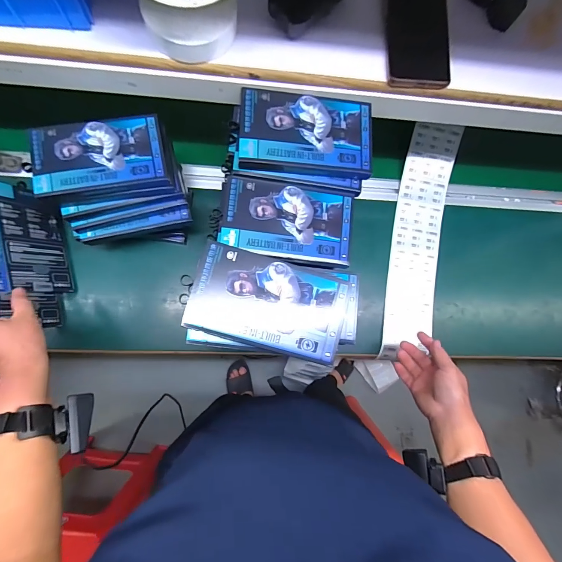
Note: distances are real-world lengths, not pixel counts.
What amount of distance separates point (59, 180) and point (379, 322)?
54.1cm

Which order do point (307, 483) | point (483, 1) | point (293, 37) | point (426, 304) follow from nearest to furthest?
point (307, 483) → point (293, 37) → point (483, 1) → point (426, 304)

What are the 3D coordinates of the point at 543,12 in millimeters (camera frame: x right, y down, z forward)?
(321, -328, 429)

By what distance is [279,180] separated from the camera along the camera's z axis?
41.1cm

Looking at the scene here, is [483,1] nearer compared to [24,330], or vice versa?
[24,330]

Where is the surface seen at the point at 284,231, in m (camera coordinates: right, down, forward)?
(0.003, -0.060, 0.398)

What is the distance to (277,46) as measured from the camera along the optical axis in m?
0.39

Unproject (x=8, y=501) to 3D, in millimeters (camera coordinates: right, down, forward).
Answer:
(-260, 210, 276)

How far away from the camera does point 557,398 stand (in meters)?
1.31

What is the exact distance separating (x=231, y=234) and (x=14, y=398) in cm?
30.4

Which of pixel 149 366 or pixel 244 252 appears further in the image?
pixel 149 366

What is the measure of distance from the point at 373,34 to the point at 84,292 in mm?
601

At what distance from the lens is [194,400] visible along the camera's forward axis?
46.16 inches

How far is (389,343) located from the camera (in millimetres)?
583

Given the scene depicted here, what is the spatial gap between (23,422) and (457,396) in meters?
0.53

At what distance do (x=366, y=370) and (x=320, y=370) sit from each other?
0.39m

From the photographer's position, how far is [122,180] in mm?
413

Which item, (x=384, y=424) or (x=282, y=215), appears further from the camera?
(x=384, y=424)

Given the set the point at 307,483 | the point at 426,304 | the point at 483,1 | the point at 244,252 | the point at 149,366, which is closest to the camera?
the point at 307,483

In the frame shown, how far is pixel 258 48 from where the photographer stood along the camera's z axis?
384 millimetres

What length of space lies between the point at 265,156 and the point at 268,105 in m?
0.07

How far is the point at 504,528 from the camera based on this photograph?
33.3 cm

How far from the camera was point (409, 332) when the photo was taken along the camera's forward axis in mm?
590
